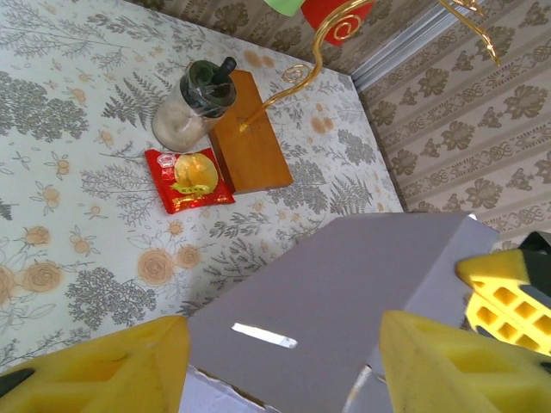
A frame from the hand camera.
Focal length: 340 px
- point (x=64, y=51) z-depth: 0.398 meters
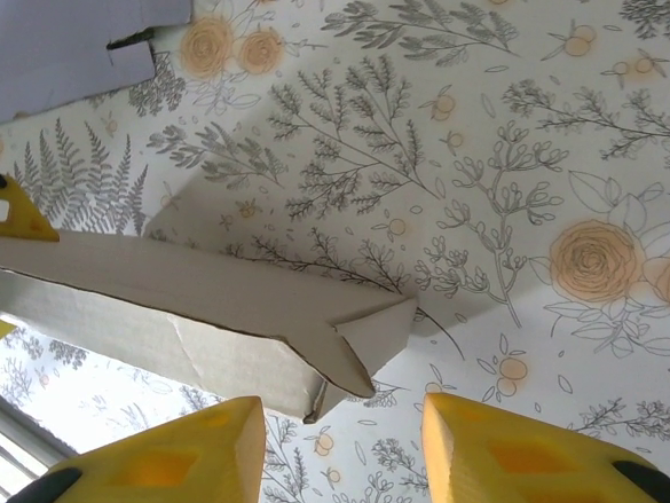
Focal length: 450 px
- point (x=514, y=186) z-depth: 0.224 meters
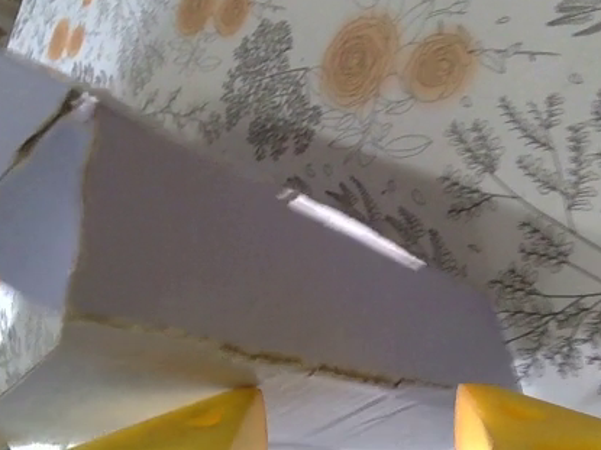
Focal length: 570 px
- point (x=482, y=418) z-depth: 0.076 meters
